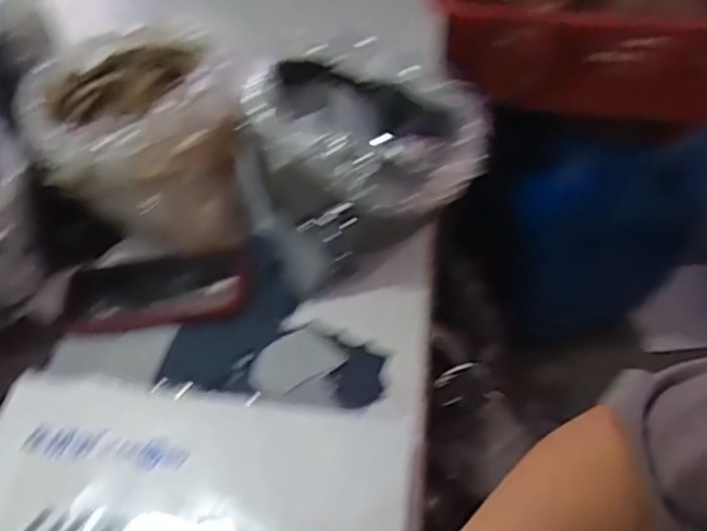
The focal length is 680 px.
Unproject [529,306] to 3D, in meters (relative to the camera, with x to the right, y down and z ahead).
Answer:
(0.353, 0.088, 1.437)

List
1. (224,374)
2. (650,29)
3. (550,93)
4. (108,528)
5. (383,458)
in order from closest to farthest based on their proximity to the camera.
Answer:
(108,528), (383,458), (224,374), (650,29), (550,93)

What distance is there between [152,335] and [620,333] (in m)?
1.198

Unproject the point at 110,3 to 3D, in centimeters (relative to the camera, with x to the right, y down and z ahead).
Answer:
(-45.3, -47.9, 125.1)

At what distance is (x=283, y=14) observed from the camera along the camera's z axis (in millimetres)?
1171

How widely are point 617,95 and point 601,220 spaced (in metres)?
0.294

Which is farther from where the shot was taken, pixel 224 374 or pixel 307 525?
pixel 224 374

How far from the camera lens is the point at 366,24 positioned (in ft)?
3.704

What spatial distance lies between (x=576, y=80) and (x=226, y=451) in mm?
791

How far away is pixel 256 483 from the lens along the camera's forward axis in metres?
0.457

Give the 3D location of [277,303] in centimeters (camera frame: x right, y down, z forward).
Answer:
(-7.1, 3.5, 60.8)

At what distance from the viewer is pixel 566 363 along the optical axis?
1485 millimetres

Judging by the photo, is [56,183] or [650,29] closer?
[56,183]

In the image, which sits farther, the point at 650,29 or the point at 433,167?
the point at 650,29

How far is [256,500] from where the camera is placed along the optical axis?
450 mm

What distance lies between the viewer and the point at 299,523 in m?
0.446

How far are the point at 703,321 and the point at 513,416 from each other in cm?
71.7

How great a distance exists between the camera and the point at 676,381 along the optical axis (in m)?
0.369

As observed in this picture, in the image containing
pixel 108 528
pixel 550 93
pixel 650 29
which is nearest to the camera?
pixel 108 528

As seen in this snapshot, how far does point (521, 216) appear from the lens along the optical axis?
1.229 meters

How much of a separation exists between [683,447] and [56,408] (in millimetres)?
416

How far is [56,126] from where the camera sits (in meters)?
0.590

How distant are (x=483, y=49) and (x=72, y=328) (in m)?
0.702
